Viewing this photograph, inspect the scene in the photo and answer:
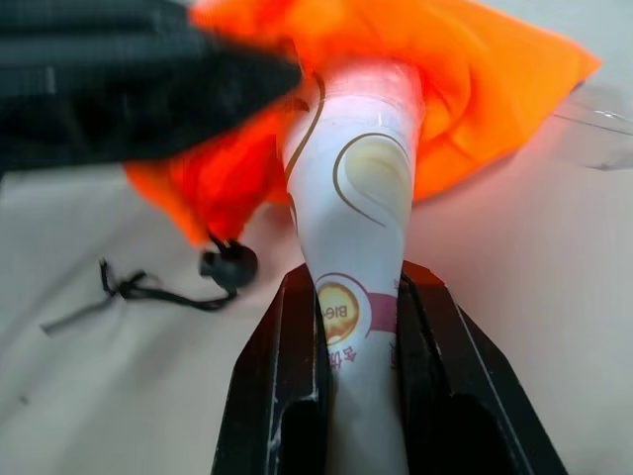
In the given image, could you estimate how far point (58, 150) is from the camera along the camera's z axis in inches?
2.88

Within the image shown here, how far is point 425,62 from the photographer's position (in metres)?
0.11

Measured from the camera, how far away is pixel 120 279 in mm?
175

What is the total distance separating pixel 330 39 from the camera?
0.10 metres

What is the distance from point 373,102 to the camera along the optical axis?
0.10 meters

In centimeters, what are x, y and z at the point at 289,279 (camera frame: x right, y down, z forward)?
(-0.4, 0.9, 8.0)

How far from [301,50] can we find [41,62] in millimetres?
57

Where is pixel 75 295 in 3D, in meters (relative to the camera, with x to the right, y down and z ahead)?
(-0.107, 0.026, 0.176)

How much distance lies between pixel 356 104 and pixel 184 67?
4.2 centimetres

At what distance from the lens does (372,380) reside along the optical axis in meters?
0.06

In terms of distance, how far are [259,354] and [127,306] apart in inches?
4.98

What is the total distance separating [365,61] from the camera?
0.332ft

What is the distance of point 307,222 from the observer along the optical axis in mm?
82

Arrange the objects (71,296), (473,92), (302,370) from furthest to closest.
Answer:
(71,296)
(473,92)
(302,370)

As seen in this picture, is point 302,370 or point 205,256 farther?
point 205,256

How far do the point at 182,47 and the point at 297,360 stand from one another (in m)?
0.06

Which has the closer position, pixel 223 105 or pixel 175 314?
pixel 223 105

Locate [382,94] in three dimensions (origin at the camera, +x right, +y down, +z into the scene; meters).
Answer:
(0.018, -0.036, 0.098)

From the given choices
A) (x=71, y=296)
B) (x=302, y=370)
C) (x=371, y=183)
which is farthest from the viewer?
(x=71, y=296)

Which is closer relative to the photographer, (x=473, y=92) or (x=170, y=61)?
(x=170, y=61)

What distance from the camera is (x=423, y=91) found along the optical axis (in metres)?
0.12

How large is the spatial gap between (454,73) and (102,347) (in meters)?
0.16

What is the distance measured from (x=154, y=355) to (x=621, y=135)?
0.685ft
